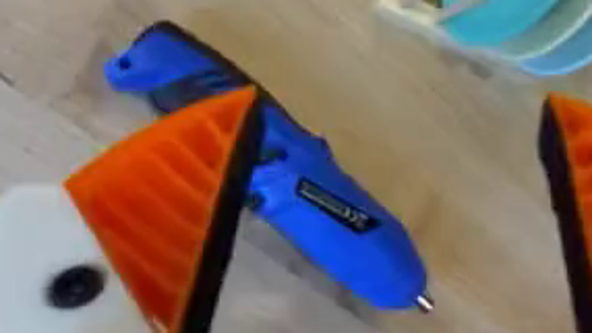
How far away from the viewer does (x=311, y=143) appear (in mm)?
398

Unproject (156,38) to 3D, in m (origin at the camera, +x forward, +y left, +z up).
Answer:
(0.376, 0.068, 0.063)

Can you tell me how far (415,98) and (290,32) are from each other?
89mm

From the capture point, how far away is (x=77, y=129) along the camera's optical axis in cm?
39.4

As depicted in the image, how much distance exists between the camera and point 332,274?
404mm

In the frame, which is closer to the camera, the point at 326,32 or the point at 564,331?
the point at 326,32

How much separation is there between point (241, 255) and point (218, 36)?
12.1 cm

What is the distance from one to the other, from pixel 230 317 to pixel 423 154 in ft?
0.496

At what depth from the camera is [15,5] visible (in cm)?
38.9

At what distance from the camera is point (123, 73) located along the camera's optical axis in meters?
0.374

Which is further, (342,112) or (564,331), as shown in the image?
(564,331)

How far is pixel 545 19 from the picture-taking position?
39.8 centimetres

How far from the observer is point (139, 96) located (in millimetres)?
405

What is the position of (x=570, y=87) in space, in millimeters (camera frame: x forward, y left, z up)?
(510, -191, 55)

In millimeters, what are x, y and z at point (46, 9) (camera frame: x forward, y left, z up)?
(394, 125, 80)

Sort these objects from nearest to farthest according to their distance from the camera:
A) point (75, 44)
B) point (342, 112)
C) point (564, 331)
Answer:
1. point (75, 44)
2. point (342, 112)
3. point (564, 331)

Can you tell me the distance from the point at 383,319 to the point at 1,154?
223 millimetres

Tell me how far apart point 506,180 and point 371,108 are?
106mm

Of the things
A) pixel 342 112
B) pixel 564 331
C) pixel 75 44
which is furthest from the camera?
pixel 564 331

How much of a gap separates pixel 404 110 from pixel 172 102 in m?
0.151

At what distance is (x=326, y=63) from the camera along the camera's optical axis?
44.7 cm

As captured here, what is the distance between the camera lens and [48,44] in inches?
15.48
